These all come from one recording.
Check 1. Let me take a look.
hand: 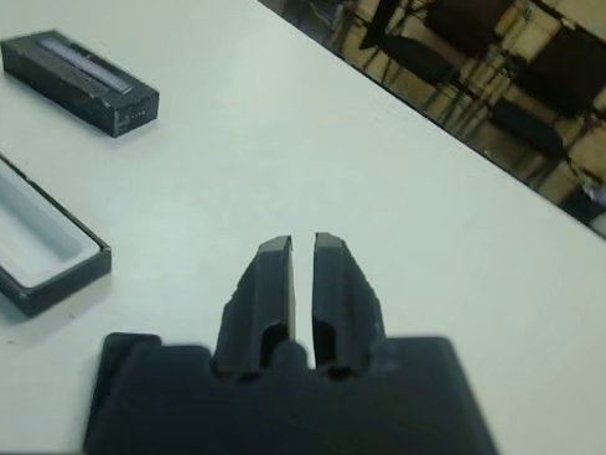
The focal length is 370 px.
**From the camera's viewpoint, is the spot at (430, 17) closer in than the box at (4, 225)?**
no

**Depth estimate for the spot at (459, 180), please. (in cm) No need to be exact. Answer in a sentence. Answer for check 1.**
It's roughly 49 centimeters from the lens.

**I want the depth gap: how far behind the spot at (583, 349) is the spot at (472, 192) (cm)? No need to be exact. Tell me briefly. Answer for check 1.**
About 15 centimeters further away.

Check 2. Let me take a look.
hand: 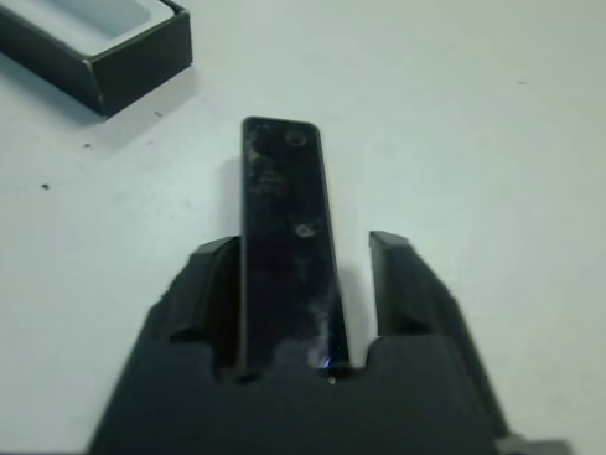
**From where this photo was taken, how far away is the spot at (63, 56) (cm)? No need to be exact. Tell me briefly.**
Approximately 12 centimeters.

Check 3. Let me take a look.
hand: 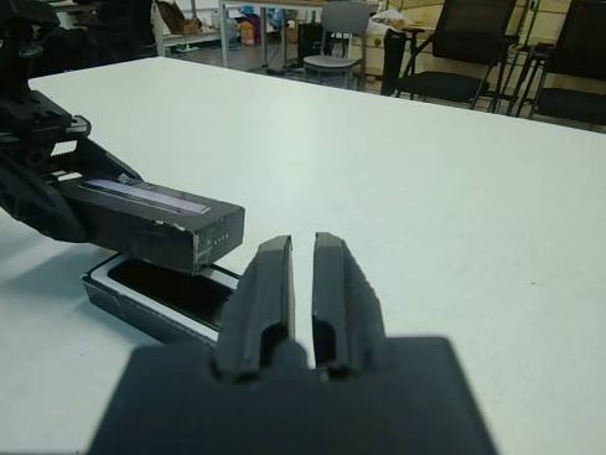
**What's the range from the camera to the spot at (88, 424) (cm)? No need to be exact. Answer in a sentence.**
I'd say 16 centimeters.

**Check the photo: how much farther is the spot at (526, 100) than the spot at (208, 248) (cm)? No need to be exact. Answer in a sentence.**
The gap is 210 centimeters.

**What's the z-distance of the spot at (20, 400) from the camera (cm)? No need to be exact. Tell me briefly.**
About 16 centimeters from the camera.

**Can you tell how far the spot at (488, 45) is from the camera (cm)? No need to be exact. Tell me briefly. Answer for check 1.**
About 233 centimeters from the camera.

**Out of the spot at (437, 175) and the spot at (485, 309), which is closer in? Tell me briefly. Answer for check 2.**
Closer: the spot at (485, 309)

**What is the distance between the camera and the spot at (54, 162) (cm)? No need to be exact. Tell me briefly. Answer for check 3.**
Maybe 25 centimeters.

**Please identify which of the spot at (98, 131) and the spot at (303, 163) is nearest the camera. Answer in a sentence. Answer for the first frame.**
It looks like the spot at (98, 131) is nearer.

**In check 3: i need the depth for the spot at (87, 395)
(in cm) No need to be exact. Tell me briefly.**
17 centimeters.

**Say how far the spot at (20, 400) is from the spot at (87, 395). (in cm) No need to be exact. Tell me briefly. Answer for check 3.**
Roughly 3 centimeters.

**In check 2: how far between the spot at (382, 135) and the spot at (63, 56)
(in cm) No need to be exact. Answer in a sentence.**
It's about 12 centimeters.

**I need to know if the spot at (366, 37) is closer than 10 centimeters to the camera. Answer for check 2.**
no

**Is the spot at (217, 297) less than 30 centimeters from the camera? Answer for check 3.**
yes

